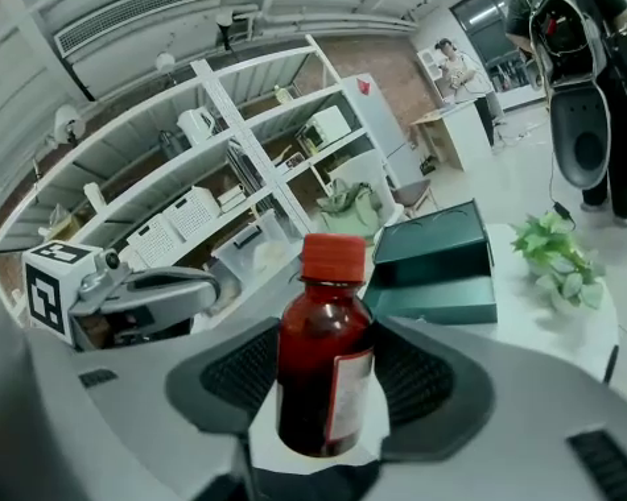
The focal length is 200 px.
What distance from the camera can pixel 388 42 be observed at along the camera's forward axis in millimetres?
2311

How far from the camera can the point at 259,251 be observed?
115.5cm

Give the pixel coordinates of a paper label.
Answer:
[350, 396]

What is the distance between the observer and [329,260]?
9.8cm

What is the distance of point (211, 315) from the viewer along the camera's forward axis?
3.597 ft

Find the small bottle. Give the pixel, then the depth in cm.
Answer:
(321, 347), 9.7 cm

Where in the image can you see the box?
(432, 244)

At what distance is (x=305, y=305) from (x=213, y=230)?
1.109 meters

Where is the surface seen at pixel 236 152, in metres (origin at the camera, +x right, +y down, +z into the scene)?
(-0.685, -0.842, 1.561)

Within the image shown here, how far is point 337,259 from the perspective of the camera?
0.097 m

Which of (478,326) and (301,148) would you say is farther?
(301,148)

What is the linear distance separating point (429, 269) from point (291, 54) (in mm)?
1741

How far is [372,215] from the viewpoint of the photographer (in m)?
1.061

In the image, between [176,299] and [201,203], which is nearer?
[176,299]

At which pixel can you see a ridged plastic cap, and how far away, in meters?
[335,257], 0.098 meters

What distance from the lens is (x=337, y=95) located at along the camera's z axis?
55.50 inches

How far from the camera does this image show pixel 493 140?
1816 millimetres

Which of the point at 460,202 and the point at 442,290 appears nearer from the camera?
the point at 442,290

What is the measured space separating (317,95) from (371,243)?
1.169 meters

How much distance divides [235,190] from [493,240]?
44.88 inches

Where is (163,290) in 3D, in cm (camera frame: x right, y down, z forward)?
(-12.7, 3.8, 15.1)
